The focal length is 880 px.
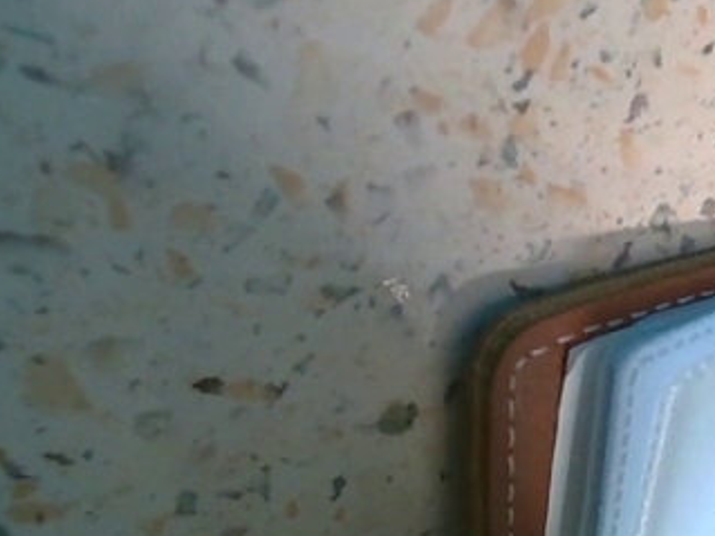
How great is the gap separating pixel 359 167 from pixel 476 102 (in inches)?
0.40

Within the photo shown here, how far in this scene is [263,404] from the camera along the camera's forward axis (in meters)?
0.07

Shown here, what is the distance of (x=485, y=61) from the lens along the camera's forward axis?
64mm

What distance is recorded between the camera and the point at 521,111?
0.221 ft

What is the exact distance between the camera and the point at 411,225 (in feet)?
0.22

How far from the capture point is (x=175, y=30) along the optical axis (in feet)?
0.18

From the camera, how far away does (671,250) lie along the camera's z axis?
80 mm

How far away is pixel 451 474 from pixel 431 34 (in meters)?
0.04

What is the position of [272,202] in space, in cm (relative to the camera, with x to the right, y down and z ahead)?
(-0.6, -0.4, 6.2)

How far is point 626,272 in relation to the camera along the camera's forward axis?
0.258 ft

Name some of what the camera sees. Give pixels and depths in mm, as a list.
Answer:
- open card holder (514, 413): 72 mm

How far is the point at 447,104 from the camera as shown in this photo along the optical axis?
0.211ft

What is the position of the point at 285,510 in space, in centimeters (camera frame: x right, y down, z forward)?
(-0.6, 2.0, 7.3)

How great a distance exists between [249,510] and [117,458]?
12 mm
